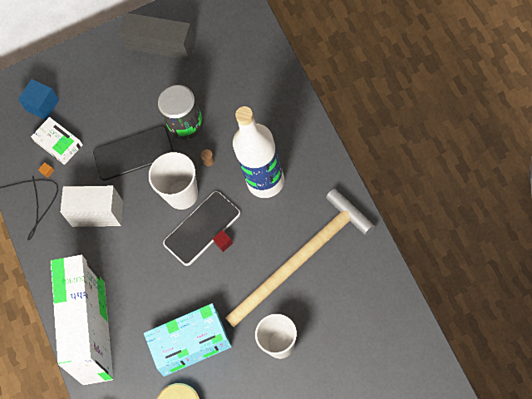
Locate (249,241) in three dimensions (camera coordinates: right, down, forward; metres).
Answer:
(-0.032, 0.083, 2.268)

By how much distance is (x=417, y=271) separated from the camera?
2.913 m

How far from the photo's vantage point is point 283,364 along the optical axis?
7.104 ft

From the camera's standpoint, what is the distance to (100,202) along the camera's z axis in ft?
7.387

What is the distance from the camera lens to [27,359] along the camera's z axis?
295.9 cm

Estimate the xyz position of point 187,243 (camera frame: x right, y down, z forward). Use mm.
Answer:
(-156, 86, 2275)

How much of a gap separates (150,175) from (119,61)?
0.352m

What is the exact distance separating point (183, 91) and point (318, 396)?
657 millimetres

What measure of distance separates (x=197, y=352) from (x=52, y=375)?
911mm

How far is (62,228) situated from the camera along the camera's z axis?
2331 mm

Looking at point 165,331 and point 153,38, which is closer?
point 165,331

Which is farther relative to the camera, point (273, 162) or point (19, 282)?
point (19, 282)

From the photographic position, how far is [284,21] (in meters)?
3.241

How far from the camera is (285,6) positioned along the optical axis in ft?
10.692

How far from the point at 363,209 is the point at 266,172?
21.7 cm

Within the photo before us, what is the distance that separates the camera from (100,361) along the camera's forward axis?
6.942ft

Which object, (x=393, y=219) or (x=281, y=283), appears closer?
(x=281, y=283)
